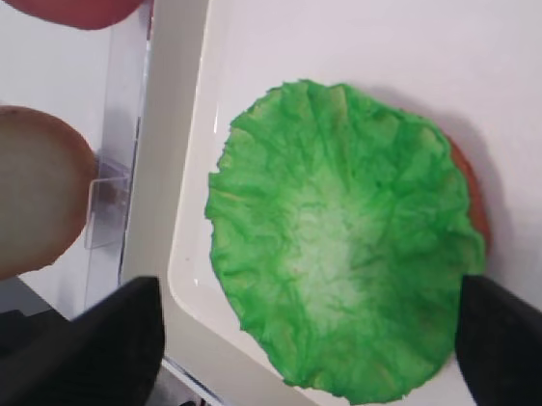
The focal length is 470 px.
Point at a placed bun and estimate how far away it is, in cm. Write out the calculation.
Position in the image: (48, 164)
Edge pixels: (48, 115), (48, 264)
Apparent span = 264 - 115 = 149 px
Real span ≈ 8.6 cm
Depth = focal length · real span / apparent span = 470 · 8.6 / 149 = 27.1 cm
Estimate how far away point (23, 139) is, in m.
0.24
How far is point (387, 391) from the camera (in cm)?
16.0
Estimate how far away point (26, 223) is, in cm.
25.5
